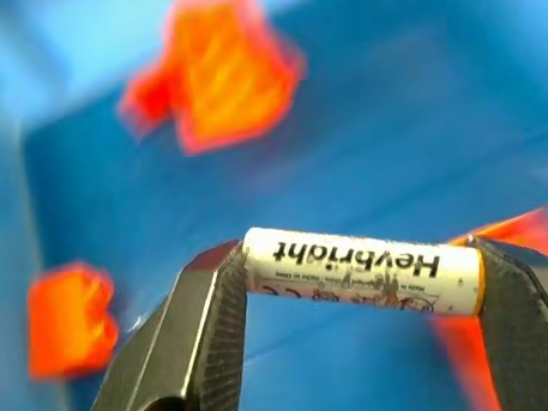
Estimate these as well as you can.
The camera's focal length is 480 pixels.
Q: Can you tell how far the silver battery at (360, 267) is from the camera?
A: The camera is separated from the silver battery at (360, 267) by 9.3 centimeters.
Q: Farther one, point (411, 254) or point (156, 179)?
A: Depth comparison of point (411, 254) and point (156, 179): the farther is point (156, 179).
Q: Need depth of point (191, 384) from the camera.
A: Point (191, 384) sits 6.1 centimeters from the camera.
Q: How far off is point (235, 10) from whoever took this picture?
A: Point (235, 10) is at a depth of 18.0 centimeters.
